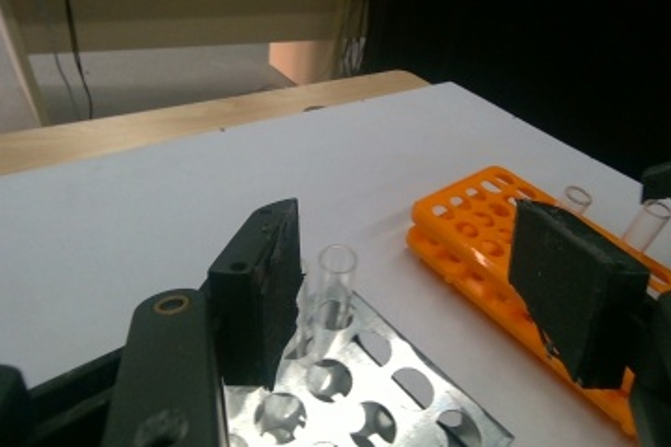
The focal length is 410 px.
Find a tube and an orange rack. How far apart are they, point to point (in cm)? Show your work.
Tube: at (651, 218), depth ≈ 22.9 cm
Orange rack: at (459, 235), depth ≈ 28.5 cm
Difference in the image plane ≈ 9.8 cm
Depth difference = 28.5 - 22.9 = 5.6 cm
Straight-line distance = √(difference in the image plane² + depth difference²) = √(9.8² + 5.6²) = 11.3 cm
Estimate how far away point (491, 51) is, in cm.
126.0
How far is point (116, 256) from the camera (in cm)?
27.7
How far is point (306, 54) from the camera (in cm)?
201.1
